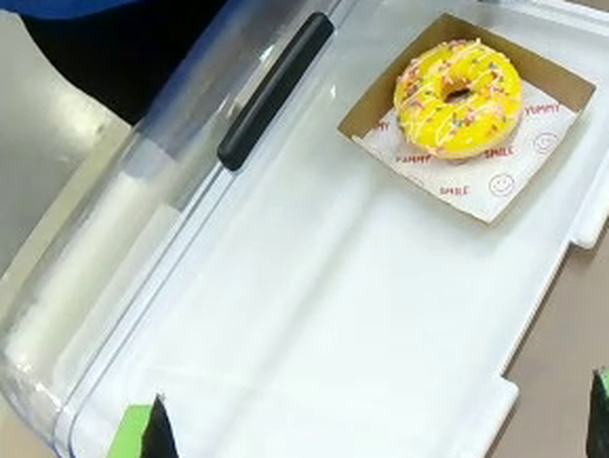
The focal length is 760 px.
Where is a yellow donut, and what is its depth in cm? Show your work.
Position in the image: (460, 96)
Endpoints: (395, 99), (519, 99)
Span in the image = 519 - 395 = 124 px
Physical span ≈ 9.0 cm
Distance from the camera = focal length × physical span / span in the image = 760 × 9.0 / 124 = 55.2 cm
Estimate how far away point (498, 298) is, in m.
0.484
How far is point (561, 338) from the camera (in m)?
0.466
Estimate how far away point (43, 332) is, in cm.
53.6
